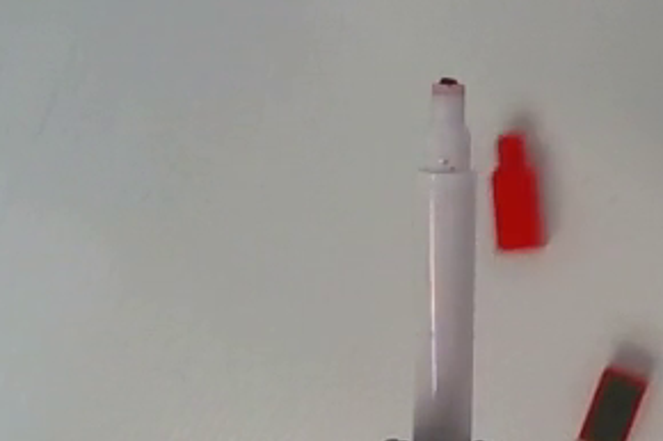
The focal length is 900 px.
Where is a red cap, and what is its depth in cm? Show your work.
Position in the image: (517, 177)
Endpoints: (508, 133), (522, 249)
Span in pixels = sqrt((522 - 508)**2 + (249 - 133)**2) = 117 px
Real span ~ 3.3 cm
Distance from the camera = focal length * real span / span in pixels = 900 * 3.3 / 117 = 25.4 cm
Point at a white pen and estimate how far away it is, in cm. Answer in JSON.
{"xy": [444, 371], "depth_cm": 13.6}
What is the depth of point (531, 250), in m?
0.263
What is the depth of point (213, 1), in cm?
28.8
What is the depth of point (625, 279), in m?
0.257
